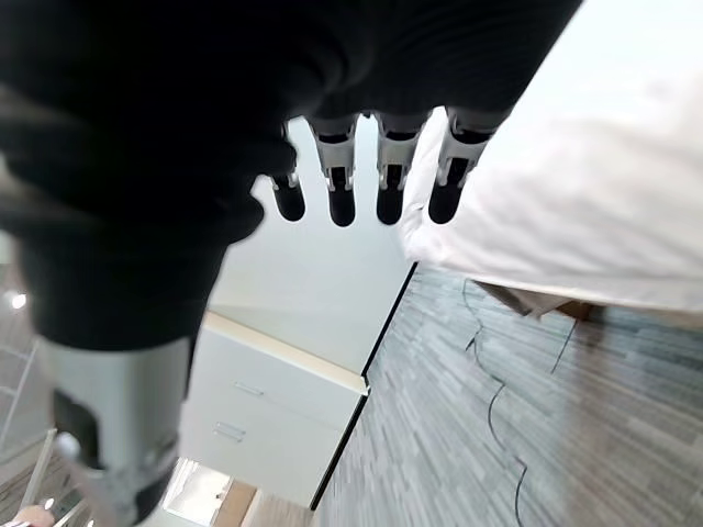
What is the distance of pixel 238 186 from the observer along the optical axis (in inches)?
2.74

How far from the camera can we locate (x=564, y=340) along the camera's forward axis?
929 mm

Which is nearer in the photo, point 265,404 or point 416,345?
point 416,345

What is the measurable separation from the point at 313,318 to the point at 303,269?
1.306 ft

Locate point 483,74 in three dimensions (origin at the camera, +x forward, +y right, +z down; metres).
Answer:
(0.079, 0.034, -0.047)

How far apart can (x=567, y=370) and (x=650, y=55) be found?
870mm

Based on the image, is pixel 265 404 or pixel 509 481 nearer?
pixel 509 481

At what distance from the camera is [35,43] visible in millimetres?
49

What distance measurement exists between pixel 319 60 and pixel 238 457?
284.1 cm

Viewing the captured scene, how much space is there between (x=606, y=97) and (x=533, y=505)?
89.6 centimetres

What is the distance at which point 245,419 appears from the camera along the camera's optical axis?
2.457m

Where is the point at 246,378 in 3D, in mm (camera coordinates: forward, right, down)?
(2431, -636, 699)

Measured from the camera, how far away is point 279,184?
7.54 inches

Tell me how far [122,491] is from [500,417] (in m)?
1.143

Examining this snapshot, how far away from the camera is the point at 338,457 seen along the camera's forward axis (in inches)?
96.96

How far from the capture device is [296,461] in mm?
2454

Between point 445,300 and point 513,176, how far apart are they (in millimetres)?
1602

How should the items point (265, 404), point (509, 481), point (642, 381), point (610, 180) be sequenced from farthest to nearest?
point (265, 404), point (509, 481), point (642, 381), point (610, 180)

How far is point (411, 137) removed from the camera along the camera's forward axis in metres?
0.128

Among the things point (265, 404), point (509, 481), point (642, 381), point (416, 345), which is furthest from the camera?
point (265, 404)

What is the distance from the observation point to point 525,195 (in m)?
0.311

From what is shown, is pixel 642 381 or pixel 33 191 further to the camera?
pixel 642 381

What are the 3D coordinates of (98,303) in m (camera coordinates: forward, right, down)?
(0.068, -0.047, 0.005)
